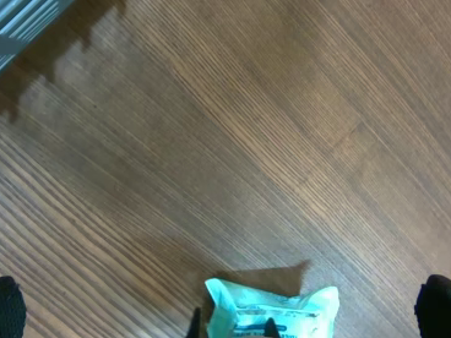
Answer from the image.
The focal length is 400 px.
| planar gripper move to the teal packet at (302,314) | Right: 7 centimetres and down: 21 centimetres. |
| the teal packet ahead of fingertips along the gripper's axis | 19 centimetres. |
